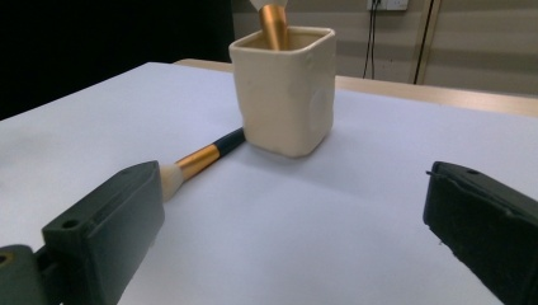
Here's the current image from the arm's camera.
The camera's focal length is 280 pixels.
[request] If the gold-handled brush at column 178, row 172 stays put and the cream square cup at column 284, row 79 is nudged sideways toward it, is the cream square cup at column 284, row 79 nudged right or left?
[reply] left
[request] A cursor meant for the cream square cup at column 284, row 79 was placed on the gold-handled brush at column 178, row 172 by mistake. Which direction, as seen in this photo, corrects it: left or right?
[reply] right
[request] Suppose the image is mirrored top-to-bottom; is the copper ferrule at column 273, row 22 then positioned higher in it than the cream square cup at column 284, row 79?
[reply] no
